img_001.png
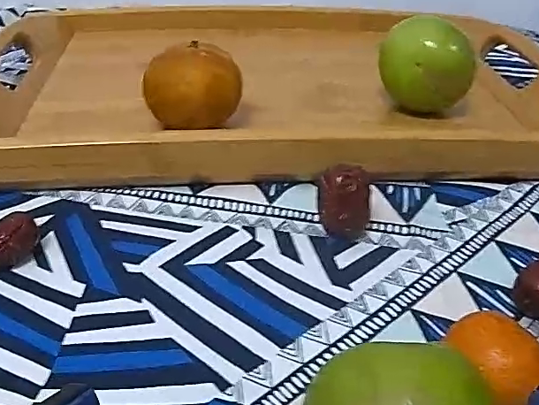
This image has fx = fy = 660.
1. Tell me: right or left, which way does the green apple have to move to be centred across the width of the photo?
left
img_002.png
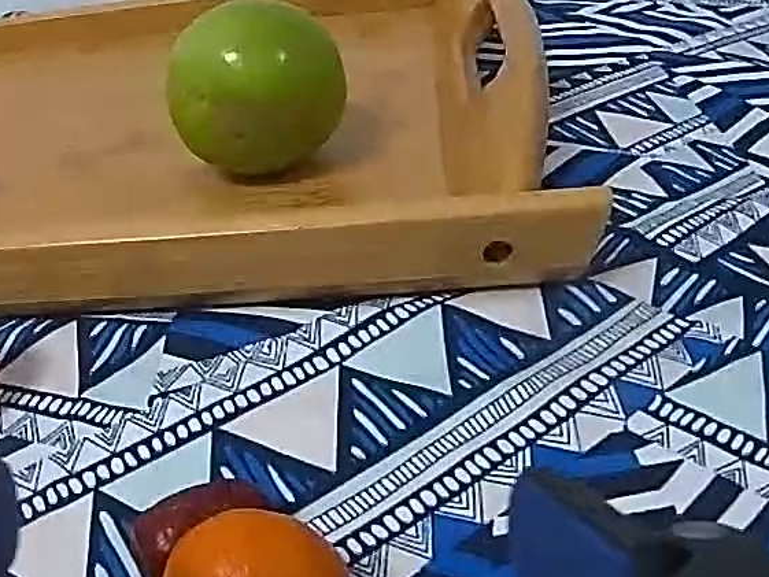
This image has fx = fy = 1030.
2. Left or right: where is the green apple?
left
